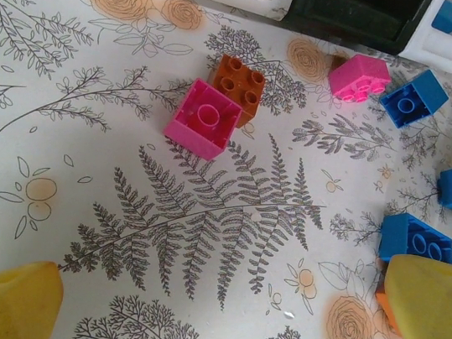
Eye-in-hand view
**Question:** Nudge the pink brick seen at (201,126) a little leftward in the picture: are the magenta brick seen at (363,75) and the pink brick seen at (201,126) then further apart or closer together? Answer in JSON.
**Answer:** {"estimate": "further apart"}

**Question:** If a finger tracing straight across the picture must touch the blue brick seen at (418,100) before the pink brick seen at (201,126), does it start from the right or left? Answer in JSON.
**Answer:** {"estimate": "right"}

**Question:** A box must be placed so both the orange-brown brick seen at (235,80) and the blue brick seen at (418,100) are to its left in the image. Which one should it sit just beside, the orange-brown brick seen at (235,80) or the blue brick seen at (418,100)? Answer in JSON.
**Answer:** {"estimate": "the blue brick"}

**Question:** Which would be the incorrect pick if the instruction was 'take the one on the left in this view', the orange-brown brick seen at (235,80) or the magenta brick seen at (363,75)? Answer in JSON.
**Answer:** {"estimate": "the magenta brick"}

**Question:** A graduated filter darkens the photo progressively toward its top edge. Which of the pink brick seen at (201,126) or the magenta brick seen at (363,75) gets darkened more? Answer in JSON.
**Answer:** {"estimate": "the magenta brick"}

**Question:** Making a collage where they overlap and the real depth order is kept, which of the pink brick seen at (201,126) or the blue brick seen at (418,100) goes in front? Answer in JSON.
**Answer:** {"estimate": "the pink brick"}

